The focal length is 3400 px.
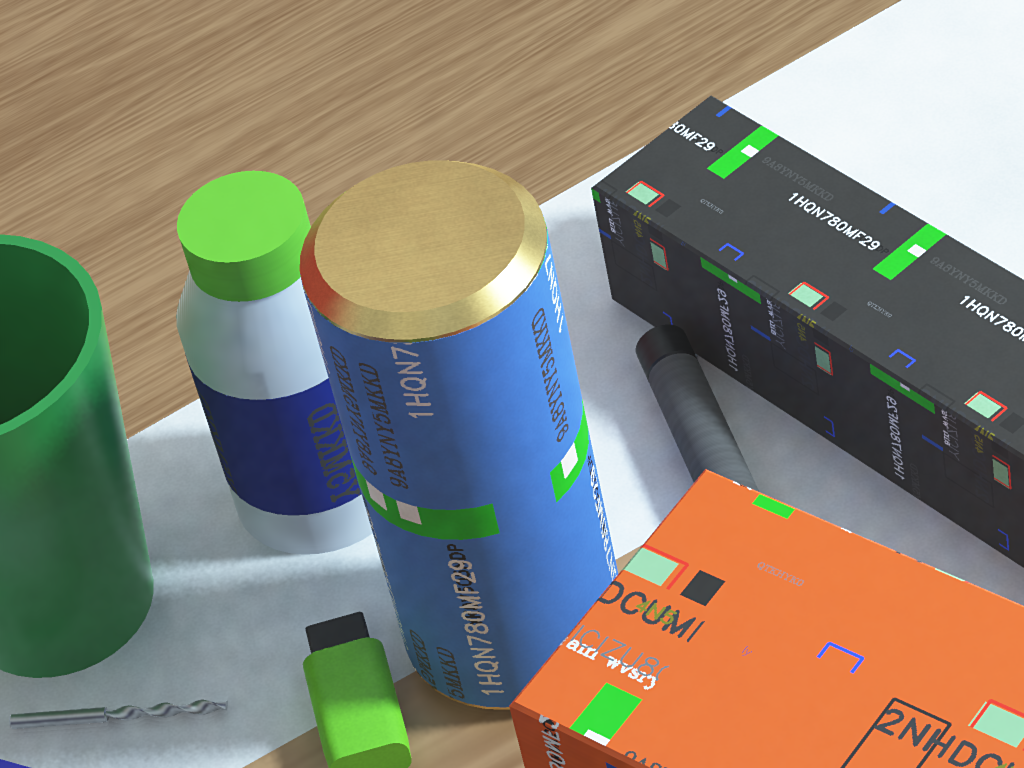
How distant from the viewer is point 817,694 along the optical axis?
571 millimetres

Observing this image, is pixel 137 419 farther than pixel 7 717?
Yes

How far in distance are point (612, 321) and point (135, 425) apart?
109.8 centimetres

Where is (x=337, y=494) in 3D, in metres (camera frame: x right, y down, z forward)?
(-0.042, 0.027, 0.826)

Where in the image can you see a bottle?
(265,365)

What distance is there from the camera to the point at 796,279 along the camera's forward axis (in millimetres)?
820

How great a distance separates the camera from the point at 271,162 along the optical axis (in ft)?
6.836

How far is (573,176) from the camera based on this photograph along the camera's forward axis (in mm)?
2034

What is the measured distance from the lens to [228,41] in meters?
2.168

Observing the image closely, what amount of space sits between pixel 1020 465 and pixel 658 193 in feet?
0.416

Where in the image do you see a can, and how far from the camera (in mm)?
[461, 419], 719 mm

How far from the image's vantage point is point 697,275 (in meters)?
0.839

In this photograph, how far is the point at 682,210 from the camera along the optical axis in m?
0.842

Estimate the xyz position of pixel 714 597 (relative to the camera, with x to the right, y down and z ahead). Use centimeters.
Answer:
(3.5, 3.7, 58.9)

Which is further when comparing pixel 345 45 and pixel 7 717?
pixel 345 45

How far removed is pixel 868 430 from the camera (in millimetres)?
819

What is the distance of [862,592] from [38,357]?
292 millimetres

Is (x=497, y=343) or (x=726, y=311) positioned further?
(x=726, y=311)

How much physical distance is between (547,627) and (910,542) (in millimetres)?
98
